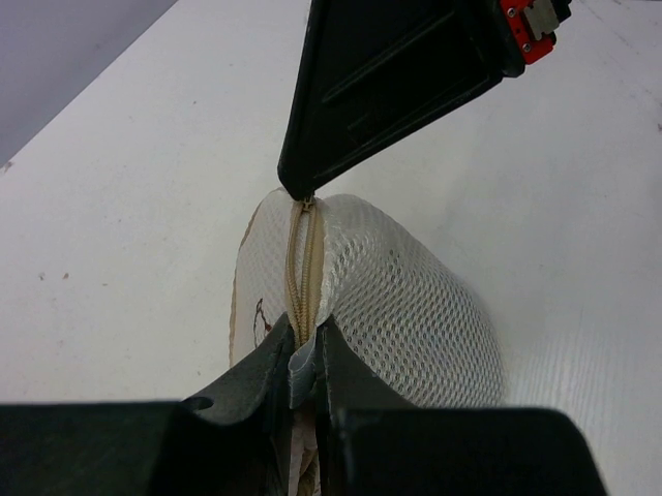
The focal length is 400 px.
<question>Report the point-to-point distance between the spot at column 424, row 207 and the closed zipper at column 305, row 269. Roughly is fine.</question>
<answer>About 237 millimetres.</answer>
<question>For the spot at column 431, row 209 and the closed zipper at column 305, row 269, how much farther from the camera is the first? Roughly is fine.</question>
<answer>About 213 millimetres.</answer>
<question>Tell me how far into the scene the spot at column 156, row 96 sits, measured from the camera. Roughly is fine.</question>
<answer>About 512 millimetres.</answer>
